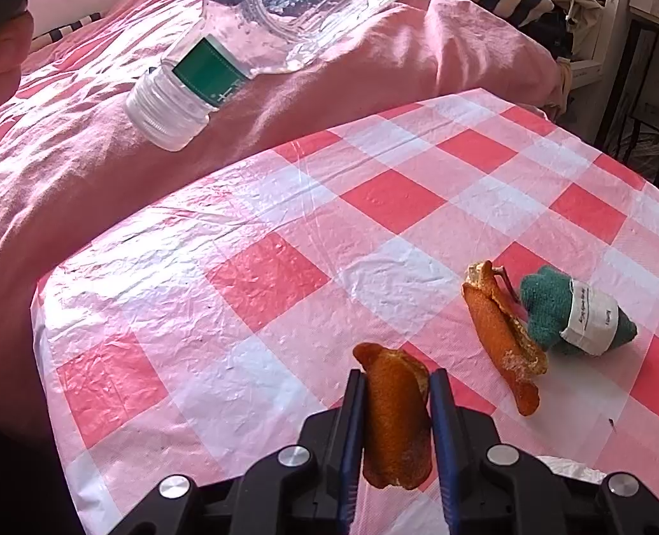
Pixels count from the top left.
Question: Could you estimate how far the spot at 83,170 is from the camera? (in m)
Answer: 0.272

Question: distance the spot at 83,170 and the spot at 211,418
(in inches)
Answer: 9.3

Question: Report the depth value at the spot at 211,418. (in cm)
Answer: 16.7

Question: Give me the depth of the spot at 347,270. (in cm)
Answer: 22.7

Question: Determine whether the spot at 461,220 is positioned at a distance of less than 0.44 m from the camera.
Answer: Yes.

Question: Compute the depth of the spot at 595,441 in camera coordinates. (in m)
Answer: 0.141

